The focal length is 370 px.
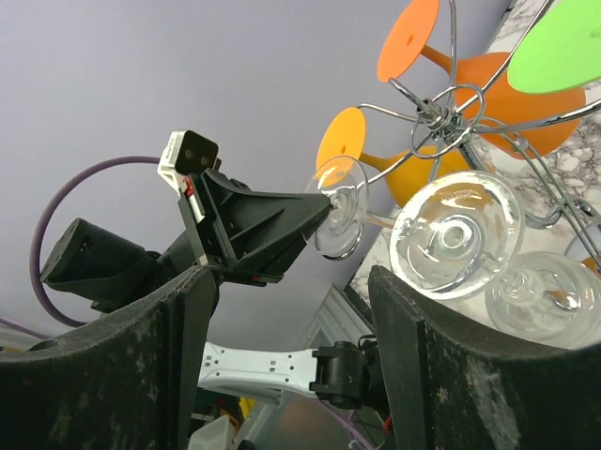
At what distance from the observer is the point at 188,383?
0.383 ft

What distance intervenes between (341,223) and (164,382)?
17.1 centimetres

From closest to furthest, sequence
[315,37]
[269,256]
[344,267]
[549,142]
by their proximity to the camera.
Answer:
[269,256], [549,142], [315,37], [344,267]

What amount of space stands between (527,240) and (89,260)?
0.524m

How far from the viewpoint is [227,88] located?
2.115ft

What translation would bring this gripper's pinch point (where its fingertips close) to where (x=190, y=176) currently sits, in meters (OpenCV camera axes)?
(-0.089, -0.062, 0.159)

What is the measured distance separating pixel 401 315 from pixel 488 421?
4.1 centimetres

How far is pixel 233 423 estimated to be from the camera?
230.1cm

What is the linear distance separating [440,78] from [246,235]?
0.672 m

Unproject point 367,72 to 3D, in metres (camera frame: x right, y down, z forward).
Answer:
(0.125, -0.303, 0.715)

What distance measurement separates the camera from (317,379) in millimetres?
525

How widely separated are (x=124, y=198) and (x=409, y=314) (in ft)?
2.160

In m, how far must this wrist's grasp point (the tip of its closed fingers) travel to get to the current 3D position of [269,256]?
0.128

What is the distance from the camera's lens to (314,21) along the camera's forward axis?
2.146 ft

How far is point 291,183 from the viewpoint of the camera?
2.423ft

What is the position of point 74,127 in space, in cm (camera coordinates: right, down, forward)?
(-37.1, -16.2, 59.0)

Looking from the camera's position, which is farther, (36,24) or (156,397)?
(36,24)

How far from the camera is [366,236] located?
832 mm

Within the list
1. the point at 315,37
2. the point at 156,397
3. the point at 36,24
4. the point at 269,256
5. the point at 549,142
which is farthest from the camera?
the point at 315,37

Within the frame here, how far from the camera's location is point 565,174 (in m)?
0.491

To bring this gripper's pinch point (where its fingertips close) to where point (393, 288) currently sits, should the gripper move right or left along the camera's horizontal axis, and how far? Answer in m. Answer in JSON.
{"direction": "right", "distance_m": 0.033}

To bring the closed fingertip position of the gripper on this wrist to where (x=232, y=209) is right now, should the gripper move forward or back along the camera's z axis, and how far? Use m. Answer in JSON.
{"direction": "forward", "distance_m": 0.152}

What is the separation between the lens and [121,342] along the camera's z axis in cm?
7.6

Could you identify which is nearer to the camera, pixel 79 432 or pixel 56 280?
pixel 79 432

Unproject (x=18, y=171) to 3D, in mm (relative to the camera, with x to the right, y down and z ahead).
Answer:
(-459, -91, 585)

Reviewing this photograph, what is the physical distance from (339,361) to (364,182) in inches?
14.11
